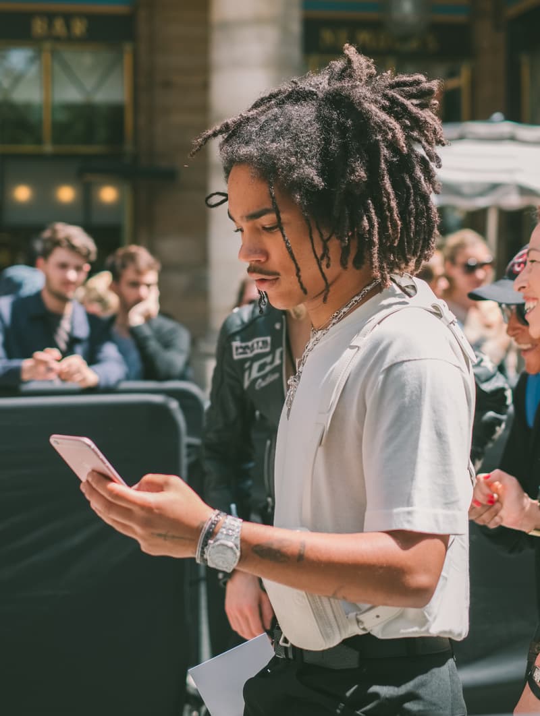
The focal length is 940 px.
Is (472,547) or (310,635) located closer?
(310,635)

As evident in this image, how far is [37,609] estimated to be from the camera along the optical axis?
12.3ft

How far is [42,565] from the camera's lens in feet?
12.3

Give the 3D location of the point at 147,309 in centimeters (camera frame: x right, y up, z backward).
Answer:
(-80, 32, -611)

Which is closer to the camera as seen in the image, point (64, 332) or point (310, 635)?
point (310, 635)

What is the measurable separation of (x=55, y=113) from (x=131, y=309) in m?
7.29

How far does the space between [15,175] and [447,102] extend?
19.7 ft

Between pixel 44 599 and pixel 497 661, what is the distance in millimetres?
1921

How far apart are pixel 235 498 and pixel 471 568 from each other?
1484mm

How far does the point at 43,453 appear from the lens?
12.2ft

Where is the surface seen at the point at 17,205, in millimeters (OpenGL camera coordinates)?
(-3374, 2041, -12516)

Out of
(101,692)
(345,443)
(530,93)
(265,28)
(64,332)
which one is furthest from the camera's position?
(530,93)

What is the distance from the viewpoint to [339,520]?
5.33 feet

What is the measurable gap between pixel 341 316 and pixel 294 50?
757 centimetres

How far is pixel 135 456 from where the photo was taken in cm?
380

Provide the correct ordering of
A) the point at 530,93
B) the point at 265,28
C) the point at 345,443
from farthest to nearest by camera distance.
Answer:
the point at 530,93
the point at 265,28
the point at 345,443

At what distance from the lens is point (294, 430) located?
1712 mm

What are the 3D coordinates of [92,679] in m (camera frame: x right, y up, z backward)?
(-0.71, -1.30, -3.77)

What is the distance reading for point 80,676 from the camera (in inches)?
148

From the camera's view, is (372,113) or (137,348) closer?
(372,113)

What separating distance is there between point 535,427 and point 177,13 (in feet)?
36.3

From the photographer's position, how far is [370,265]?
1783 mm

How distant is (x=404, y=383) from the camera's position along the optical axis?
1.53 meters
